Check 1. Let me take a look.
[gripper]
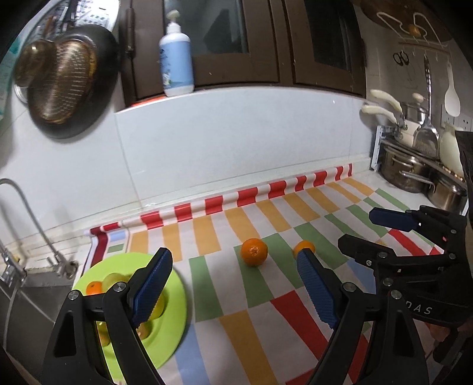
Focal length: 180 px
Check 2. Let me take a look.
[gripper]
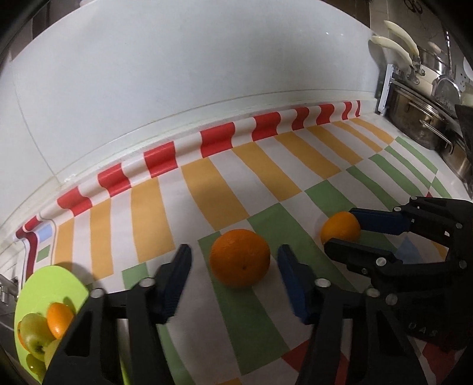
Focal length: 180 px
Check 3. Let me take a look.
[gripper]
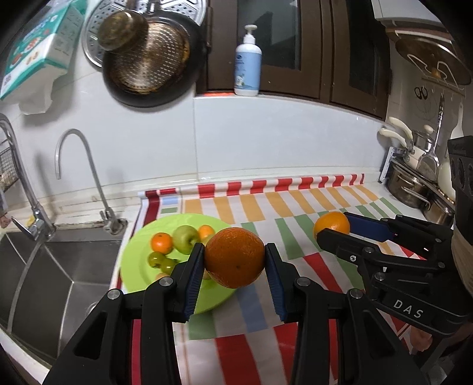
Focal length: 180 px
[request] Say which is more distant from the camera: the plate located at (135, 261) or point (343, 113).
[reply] point (343, 113)
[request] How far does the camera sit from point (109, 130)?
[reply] 13.0 inches
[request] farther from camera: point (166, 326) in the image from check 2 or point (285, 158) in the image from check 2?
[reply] point (285, 158) in the image from check 2
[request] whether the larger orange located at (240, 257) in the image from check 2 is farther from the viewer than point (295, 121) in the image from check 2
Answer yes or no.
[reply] no
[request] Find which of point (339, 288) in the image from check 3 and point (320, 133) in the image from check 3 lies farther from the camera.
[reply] point (320, 133) in the image from check 3
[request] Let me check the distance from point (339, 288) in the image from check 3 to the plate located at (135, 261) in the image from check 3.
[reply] 14.0 inches
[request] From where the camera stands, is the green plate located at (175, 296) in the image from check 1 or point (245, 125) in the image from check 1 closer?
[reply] the green plate located at (175, 296) in the image from check 1
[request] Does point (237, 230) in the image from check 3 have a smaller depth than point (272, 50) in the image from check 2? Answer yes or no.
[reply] yes
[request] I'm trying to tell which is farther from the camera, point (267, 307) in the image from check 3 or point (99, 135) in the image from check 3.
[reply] point (99, 135) in the image from check 3
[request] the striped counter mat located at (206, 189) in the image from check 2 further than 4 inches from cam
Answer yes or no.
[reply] yes
